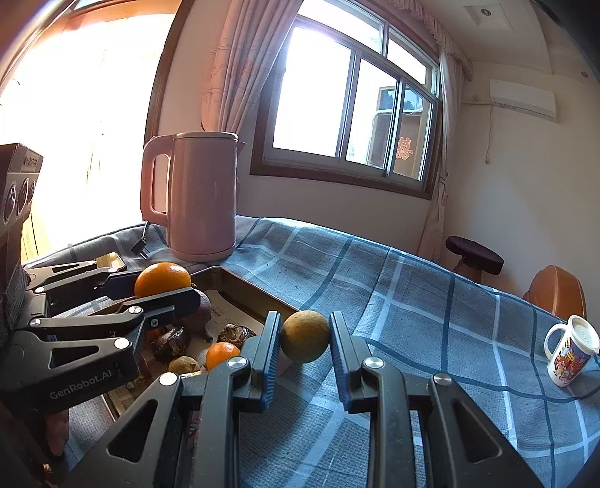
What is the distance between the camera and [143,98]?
67.3cm

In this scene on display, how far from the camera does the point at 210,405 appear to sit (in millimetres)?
56

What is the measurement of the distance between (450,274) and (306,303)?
0.866 ft

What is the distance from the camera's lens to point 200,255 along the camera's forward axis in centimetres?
38.3

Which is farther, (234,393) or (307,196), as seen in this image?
(307,196)

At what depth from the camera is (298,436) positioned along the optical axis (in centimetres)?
14.4

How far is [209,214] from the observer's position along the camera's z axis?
0.38 meters

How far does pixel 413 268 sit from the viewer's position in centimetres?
37.0

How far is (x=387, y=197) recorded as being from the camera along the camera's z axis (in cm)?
171.2

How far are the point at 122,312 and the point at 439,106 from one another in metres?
2.61

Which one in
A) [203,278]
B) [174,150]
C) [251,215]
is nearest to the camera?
[203,278]

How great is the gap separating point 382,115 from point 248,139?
1.14 m

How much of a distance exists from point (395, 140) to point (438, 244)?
1.18 meters

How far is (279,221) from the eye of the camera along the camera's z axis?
0.49 meters

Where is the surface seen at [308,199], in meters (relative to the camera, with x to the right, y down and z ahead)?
(0.035, -0.356, 1.351)

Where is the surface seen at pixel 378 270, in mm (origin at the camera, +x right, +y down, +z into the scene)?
(130, 20, 381)

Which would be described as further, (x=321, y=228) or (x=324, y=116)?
(x=324, y=116)
